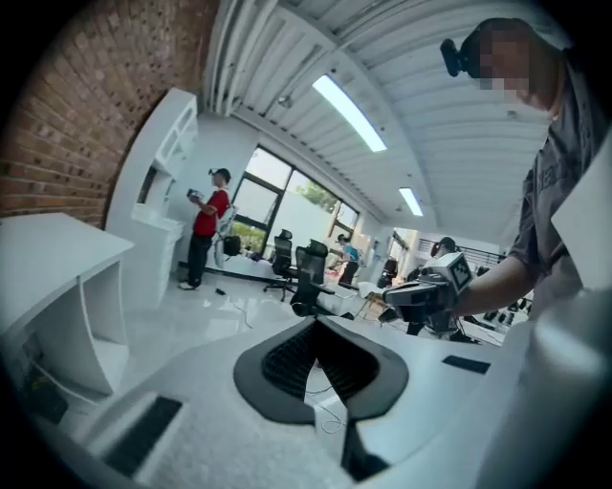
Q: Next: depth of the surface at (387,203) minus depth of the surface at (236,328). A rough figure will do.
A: The difference in camera distance, the surface at (387,203) minus the surface at (236,328), is 266 centimetres.
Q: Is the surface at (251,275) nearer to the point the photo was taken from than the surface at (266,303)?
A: No
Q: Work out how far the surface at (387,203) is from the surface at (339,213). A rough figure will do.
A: Between the surface at (387,203) and the surface at (339,213), the distance is 147 centimetres.
